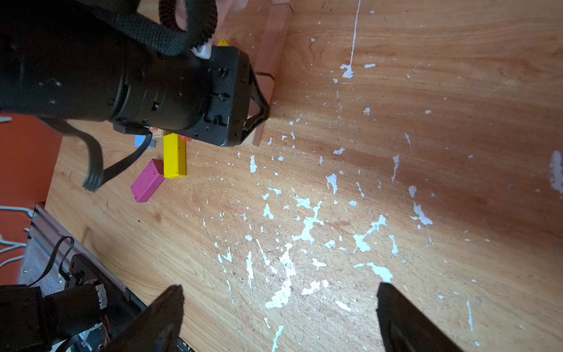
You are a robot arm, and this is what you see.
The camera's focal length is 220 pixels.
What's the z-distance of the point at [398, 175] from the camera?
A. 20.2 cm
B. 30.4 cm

A

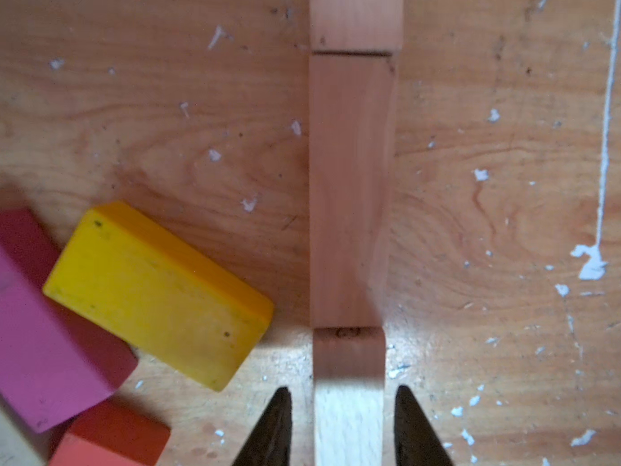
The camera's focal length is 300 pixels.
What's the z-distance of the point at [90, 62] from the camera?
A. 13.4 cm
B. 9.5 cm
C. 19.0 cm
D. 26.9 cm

B

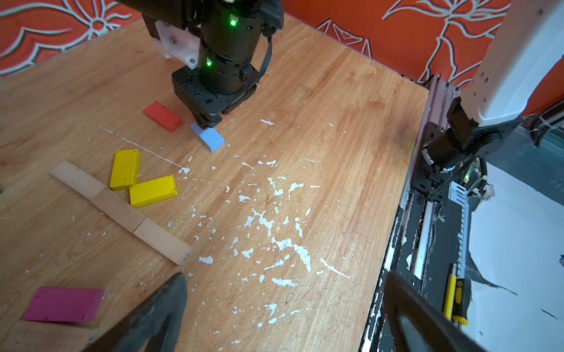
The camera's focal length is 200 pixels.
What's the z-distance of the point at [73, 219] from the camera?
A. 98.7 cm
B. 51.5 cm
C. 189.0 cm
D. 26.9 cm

D

